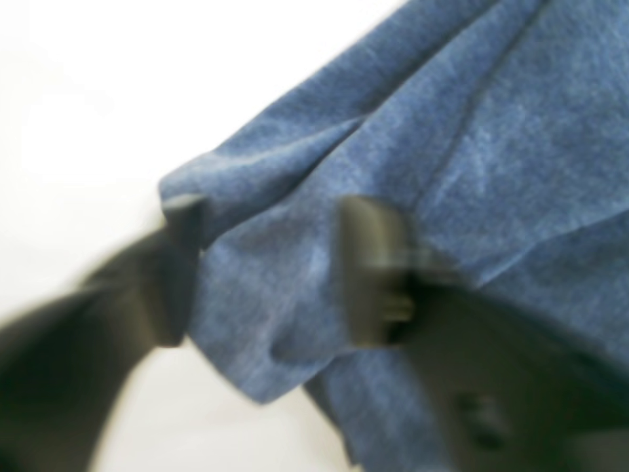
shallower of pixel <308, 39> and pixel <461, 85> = Pixel <461, 85>.
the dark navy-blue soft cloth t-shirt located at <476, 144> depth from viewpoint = 120 mm.
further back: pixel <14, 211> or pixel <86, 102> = Pixel <14, 211>.
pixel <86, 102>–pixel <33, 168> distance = 58 mm.
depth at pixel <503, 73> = 116 mm.
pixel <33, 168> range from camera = 190 mm.
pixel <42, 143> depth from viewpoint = 184 mm.
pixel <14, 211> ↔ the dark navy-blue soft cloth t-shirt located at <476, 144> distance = 250 mm.
